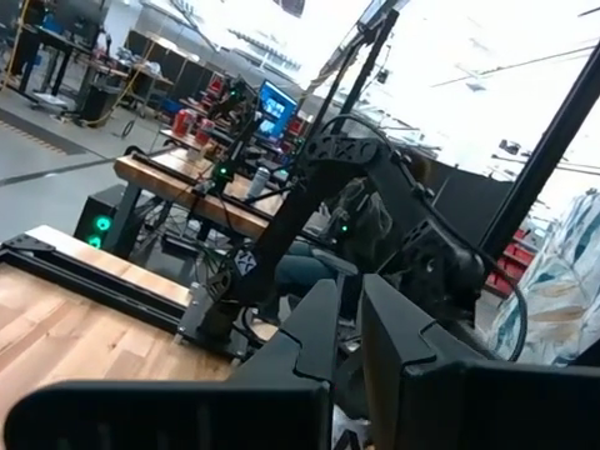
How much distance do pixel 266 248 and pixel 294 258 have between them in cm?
141.6

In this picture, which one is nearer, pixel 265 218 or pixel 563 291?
pixel 265 218

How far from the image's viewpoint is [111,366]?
0.56 m

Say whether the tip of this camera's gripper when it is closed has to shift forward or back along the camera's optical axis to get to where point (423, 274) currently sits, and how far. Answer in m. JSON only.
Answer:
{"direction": "forward", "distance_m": 0.311}

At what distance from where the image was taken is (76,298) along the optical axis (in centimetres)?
66.8

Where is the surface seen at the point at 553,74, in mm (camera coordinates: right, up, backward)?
(2632, 1566, -4185)

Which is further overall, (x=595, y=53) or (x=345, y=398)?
(x=595, y=53)

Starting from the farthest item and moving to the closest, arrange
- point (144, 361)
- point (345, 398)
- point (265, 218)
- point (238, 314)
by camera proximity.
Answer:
point (265, 218), point (238, 314), point (144, 361), point (345, 398)

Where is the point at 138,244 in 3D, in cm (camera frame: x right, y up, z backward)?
(-99.2, -11.9, -247.7)

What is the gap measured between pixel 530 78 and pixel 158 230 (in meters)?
4.17

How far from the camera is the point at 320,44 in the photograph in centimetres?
507.7

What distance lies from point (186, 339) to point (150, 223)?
84.55 inches

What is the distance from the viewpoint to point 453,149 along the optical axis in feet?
16.56

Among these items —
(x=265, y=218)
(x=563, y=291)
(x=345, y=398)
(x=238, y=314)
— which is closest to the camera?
(x=345, y=398)

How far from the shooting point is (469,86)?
16.033 feet

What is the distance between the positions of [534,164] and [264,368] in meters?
0.73

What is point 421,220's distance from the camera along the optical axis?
46.4 cm

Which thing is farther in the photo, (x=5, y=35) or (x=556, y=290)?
(x=5, y=35)

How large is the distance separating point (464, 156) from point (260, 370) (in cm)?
538.6

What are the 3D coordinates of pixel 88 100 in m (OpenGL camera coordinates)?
(-2.674, 1.569, -5.090)

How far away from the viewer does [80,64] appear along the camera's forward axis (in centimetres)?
506.5

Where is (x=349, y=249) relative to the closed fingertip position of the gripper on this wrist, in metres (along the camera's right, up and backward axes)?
(0.237, -0.103, -1.925)

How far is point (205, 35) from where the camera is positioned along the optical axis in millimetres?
5078

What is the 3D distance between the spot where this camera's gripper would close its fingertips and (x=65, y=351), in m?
0.57

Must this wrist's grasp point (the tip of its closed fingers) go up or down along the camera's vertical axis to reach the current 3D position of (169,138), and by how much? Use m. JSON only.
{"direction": "up", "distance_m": 0.443}

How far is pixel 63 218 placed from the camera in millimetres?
2883

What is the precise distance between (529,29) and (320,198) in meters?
4.19
